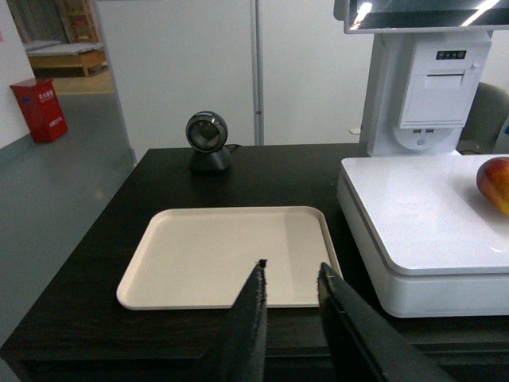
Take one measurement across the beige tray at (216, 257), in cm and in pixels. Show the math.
Physical size ≈ 30.1 cm
Endpoints: (131, 259), (336, 256)
Size in the image = √((336 - 131)² + (259 - 256)²) = 205 px
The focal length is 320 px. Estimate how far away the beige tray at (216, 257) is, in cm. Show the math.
Depth = focal length × physical size / size in the image = 320 × 30.1 / 205 = 47.0 cm
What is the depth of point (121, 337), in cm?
38.1
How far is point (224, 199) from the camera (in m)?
0.631
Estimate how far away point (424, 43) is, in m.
0.514
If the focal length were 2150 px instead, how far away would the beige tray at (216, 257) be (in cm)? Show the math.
Depth = focal length × physical size / size in the image = 2150 × 30.1 / 205 = 315.7 cm
